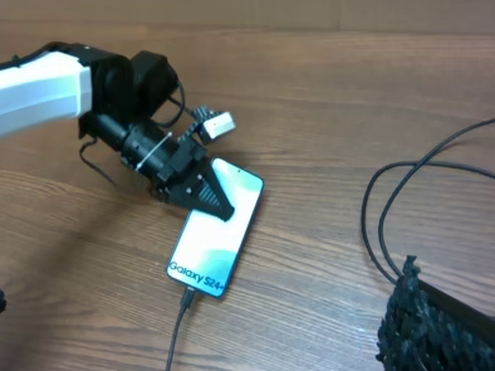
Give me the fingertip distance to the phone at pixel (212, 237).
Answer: roughly 40.6 centimetres
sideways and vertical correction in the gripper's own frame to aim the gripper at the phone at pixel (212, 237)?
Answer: right 2.1 centimetres; down 23.4 centimetres
